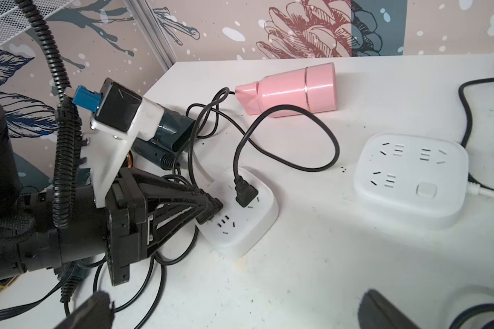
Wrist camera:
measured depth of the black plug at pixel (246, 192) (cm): 31.5
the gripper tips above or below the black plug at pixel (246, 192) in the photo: below
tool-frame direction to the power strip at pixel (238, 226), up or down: down
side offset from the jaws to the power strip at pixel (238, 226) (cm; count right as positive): +0.2
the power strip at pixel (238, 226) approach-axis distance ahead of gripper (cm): 17.5
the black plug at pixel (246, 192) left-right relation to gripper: right
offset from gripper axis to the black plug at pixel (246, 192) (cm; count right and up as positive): (+1.1, -8.7)
